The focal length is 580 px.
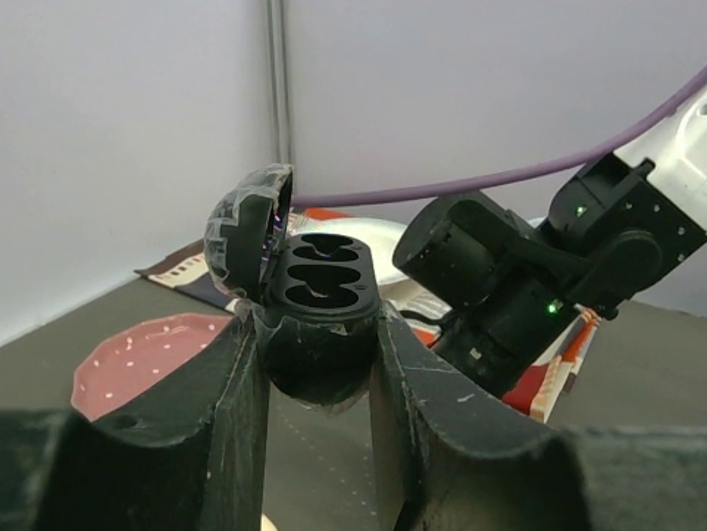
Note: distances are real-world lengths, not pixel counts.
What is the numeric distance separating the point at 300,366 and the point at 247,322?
0.018 meters

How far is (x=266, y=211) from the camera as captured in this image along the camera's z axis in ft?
0.355

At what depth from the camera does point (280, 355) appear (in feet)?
0.384

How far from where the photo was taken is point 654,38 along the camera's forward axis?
66.4 cm

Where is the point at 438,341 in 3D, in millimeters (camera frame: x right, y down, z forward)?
(58, 52, 403)

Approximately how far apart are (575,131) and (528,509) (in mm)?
779

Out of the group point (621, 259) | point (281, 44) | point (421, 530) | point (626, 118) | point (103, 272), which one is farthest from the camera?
point (281, 44)

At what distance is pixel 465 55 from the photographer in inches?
30.86

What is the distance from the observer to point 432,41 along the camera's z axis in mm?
800

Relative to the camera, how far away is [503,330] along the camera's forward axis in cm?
36.8

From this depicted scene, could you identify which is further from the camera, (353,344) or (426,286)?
(426,286)

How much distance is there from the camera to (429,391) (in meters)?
0.090

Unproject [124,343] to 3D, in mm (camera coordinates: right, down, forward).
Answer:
(-252, 86, 619)

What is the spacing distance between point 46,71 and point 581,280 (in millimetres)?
608

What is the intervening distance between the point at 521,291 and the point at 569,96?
470mm

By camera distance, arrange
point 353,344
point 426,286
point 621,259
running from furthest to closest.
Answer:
1. point 426,286
2. point 621,259
3. point 353,344

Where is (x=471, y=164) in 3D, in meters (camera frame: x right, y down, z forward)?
(0.170, -0.148, 0.841)

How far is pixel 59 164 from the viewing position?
671 mm

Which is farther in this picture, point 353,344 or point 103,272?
point 103,272

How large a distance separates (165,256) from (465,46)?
0.526m

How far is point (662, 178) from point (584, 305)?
0.083 m

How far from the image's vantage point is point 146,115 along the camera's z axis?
2.497ft

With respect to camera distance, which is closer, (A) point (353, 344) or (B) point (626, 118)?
(A) point (353, 344)
